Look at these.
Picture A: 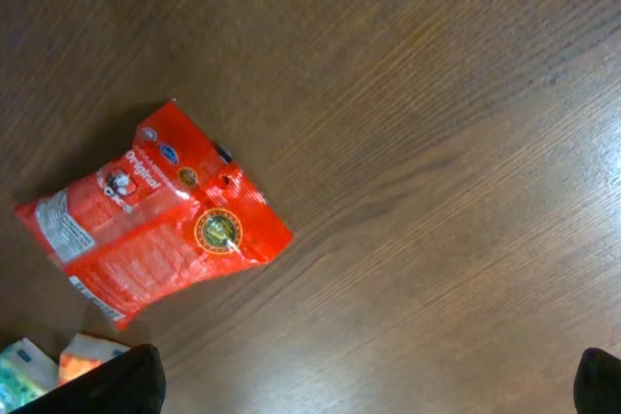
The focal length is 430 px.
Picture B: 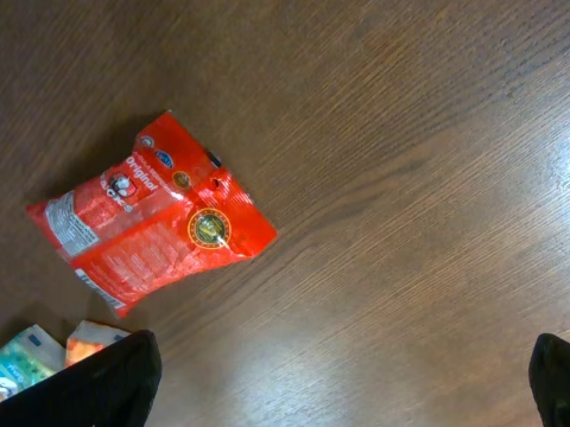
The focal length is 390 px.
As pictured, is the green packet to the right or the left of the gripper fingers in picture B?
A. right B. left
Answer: B
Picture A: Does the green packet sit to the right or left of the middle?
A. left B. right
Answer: A
